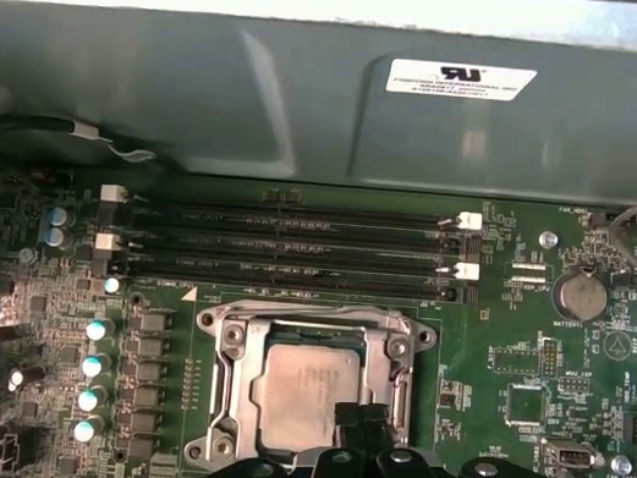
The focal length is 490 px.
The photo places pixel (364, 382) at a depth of 20.0 cm.
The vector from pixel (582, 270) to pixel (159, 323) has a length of 18.0 cm.
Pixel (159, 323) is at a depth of 20.4 cm.
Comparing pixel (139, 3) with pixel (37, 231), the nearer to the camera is pixel (139, 3).
